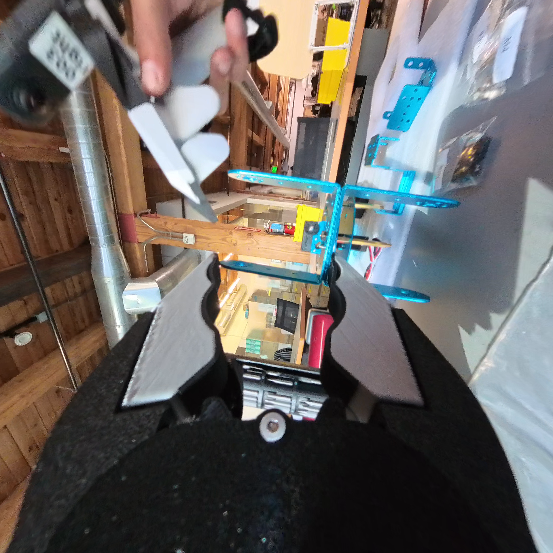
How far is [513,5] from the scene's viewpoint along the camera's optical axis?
13.7cm

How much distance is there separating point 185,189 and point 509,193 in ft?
0.63

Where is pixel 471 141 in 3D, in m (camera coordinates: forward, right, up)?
(0.157, 0.132, 0.091)

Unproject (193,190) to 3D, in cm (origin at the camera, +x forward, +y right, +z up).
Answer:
(15.7, -5.6, 5.8)

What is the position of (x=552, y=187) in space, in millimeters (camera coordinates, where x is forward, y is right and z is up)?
(104, 124, 40)

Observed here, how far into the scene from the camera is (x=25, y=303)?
7.613ft

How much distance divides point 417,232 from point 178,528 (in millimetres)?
247

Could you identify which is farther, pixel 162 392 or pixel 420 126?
pixel 420 126

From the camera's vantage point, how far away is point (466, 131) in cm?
16.6

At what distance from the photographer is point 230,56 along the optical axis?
0.17 metres

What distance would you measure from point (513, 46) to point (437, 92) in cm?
9.2

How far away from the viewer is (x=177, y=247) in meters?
4.26

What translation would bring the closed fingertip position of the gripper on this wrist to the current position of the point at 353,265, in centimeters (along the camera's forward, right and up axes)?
(25.8, 13.6, 0.6)

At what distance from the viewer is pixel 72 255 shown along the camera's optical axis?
98.87 inches

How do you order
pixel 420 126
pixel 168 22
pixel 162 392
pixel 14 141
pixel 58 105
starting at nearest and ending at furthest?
pixel 162 392 → pixel 168 22 → pixel 58 105 → pixel 420 126 → pixel 14 141

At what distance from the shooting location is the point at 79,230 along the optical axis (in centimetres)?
279.0

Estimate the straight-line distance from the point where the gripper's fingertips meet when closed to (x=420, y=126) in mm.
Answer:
216

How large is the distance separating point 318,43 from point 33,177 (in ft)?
9.22

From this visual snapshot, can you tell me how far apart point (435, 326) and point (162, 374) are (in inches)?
7.28

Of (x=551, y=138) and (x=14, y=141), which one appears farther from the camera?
(x=14, y=141)

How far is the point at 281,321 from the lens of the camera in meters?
2.69

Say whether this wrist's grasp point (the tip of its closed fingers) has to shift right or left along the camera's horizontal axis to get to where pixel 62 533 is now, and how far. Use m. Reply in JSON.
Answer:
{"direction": "left", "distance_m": 0.035}

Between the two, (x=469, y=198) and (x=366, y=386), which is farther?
(x=469, y=198)

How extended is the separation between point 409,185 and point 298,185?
0.529 feet

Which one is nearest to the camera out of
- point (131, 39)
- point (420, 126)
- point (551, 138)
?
point (551, 138)

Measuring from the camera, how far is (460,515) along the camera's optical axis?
0.04 m

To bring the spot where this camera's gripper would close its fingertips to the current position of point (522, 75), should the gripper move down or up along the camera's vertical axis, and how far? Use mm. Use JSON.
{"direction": "up", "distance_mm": 96}
